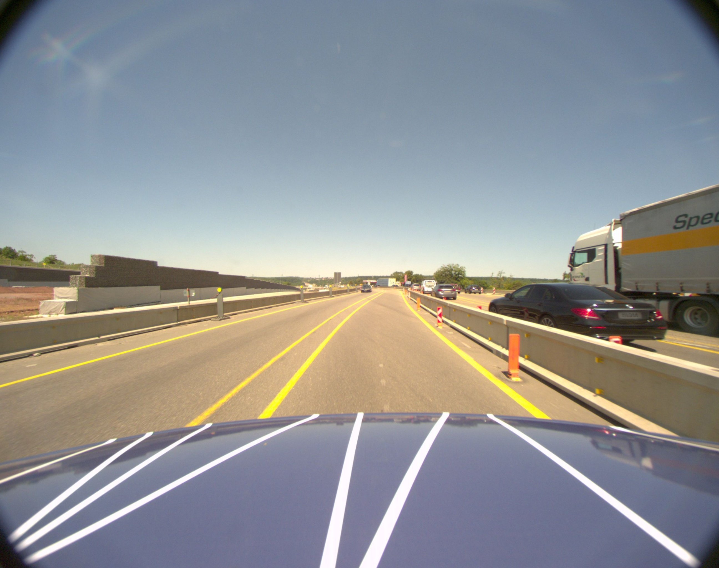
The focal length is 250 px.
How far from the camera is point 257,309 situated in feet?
51.2

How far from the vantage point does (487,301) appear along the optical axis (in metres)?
21.2

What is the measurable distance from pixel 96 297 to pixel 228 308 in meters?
18.8

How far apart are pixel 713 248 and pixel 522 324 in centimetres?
478

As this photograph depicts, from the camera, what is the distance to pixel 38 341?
589 centimetres

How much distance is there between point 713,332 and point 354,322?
10481 millimetres

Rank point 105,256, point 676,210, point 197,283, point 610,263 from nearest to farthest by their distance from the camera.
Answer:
point 676,210, point 610,263, point 105,256, point 197,283

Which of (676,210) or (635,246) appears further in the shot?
(635,246)

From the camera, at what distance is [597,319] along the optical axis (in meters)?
5.16

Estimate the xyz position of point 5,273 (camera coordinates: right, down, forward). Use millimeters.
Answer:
(-70898, -2747, 50321)

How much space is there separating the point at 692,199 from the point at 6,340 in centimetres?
1726

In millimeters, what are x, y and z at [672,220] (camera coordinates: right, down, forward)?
(9323, -1979, 7545)

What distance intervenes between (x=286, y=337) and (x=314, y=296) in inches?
717

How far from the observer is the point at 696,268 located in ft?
22.7

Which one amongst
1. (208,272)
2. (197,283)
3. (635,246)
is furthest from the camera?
(208,272)

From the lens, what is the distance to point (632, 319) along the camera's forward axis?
16.3 feet

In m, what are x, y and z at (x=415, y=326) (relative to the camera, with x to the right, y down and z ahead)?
(2.08, 1.49, 9.66)

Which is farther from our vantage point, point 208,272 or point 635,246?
point 208,272

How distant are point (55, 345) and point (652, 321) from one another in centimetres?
1335

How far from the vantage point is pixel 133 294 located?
87.4ft

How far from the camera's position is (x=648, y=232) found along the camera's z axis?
8.26 metres

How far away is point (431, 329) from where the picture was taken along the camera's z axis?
8988 millimetres

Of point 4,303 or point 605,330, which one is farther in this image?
point 4,303
